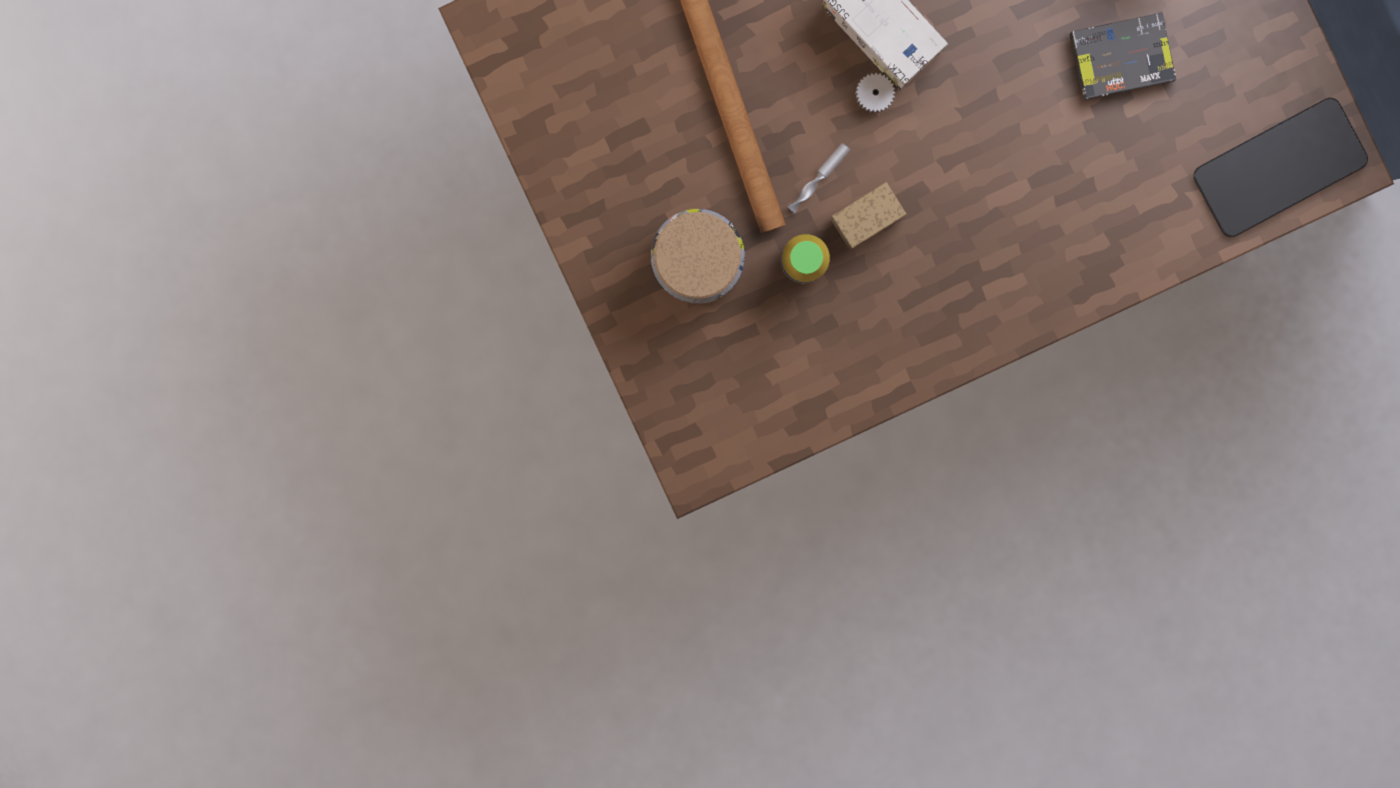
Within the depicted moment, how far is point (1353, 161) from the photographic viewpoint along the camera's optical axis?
11.349ft

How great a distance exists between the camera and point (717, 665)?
4110 millimetres

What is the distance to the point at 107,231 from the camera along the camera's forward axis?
410.8 centimetres

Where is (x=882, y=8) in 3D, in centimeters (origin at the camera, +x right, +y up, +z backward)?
(17.1, 36.0, -338.2)

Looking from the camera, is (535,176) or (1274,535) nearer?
(535,176)

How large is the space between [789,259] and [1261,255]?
912 mm

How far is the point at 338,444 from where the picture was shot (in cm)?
410.9

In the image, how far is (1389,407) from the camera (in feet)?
13.46

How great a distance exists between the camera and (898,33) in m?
3.38

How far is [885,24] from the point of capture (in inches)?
133.17

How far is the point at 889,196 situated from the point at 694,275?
206 mm

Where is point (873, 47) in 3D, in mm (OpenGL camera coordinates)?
(162, 324, -3383)

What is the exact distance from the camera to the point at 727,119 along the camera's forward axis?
3447 millimetres

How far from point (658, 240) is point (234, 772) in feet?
3.49

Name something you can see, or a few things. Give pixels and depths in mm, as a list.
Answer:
- gear (877, 86): 3445 mm
- bottle (805, 258): 3357 mm

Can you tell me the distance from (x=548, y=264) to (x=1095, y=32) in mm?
883

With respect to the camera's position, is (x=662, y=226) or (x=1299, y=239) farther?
(x=1299, y=239)
